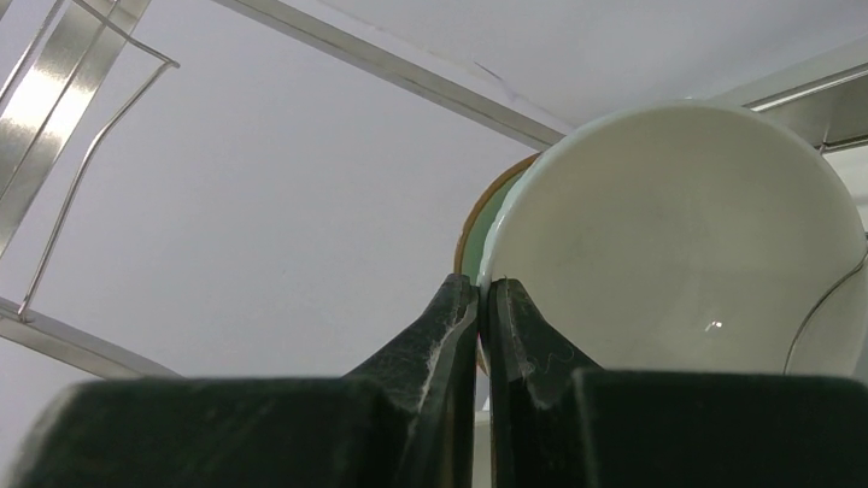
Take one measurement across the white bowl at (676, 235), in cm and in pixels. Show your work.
Physical span ~ 11.1 cm
Edge pixels: (490, 230), (867, 242)
Apparent span = sqrt((867 - 490)**2 + (242 - 230)**2) = 377 px
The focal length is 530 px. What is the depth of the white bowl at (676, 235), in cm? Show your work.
Depth = focal length * physical span / apparent span = 530 * 11.1 / 377 = 15.6 cm
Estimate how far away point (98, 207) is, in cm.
60.2
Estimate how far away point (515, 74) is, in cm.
62.0
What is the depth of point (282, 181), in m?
0.635
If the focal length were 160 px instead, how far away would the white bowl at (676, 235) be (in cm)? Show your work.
Depth = focal length * physical span / apparent span = 160 * 11.1 / 377 = 4.7 cm
